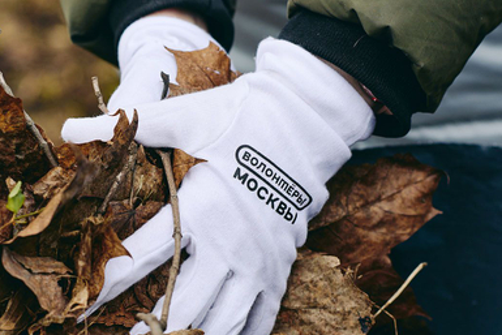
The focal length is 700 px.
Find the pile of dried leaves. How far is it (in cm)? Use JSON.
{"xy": [50, 257], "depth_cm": 37.2}
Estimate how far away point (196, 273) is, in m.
0.421
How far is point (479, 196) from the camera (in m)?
0.522
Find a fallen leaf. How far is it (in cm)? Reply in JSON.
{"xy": [373, 209], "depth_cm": 47.6}
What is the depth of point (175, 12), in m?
0.575
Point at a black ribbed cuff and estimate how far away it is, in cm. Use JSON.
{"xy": [363, 65], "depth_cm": 45.3}
